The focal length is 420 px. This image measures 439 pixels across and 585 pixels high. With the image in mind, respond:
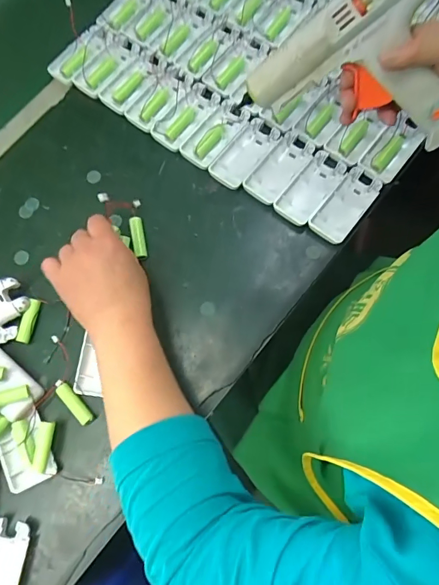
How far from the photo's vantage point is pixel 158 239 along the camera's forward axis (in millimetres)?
515

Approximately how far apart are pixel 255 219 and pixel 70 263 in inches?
8.70

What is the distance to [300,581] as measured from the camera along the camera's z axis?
9.59 inches

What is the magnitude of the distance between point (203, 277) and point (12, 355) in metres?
0.23

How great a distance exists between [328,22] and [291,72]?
56mm

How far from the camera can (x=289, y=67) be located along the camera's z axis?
1.324ft

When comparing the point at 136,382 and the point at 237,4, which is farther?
the point at 237,4

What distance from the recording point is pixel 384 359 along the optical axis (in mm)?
306

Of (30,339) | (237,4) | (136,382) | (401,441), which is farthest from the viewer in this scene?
(237,4)

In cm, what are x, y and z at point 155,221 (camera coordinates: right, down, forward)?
(-7.9, -8.7, 52.0)

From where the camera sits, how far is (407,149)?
50.2 cm

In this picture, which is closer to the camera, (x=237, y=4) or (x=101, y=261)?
(x=101, y=261)

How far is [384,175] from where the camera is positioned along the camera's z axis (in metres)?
0.50

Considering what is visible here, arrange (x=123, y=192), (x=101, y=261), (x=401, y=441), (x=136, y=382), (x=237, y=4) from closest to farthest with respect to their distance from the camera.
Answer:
(x=401, y=441) < (x=136, y=382) < (x=101, y=261) < (x=123, y=192) < (x=237, y=4)

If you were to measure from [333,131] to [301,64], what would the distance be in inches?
5.02

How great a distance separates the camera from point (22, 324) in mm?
476

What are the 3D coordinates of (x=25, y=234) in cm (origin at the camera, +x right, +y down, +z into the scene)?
(-24.4, -7.3, 53.3)

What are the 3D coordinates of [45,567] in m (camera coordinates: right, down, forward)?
(-0.172, 0.271, 0.418)

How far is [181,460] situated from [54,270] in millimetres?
218

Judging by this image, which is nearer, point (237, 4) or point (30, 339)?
point (30, 339)

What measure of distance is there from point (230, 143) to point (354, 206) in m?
0.17

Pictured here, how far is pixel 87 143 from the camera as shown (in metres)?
0.57

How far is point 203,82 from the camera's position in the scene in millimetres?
573
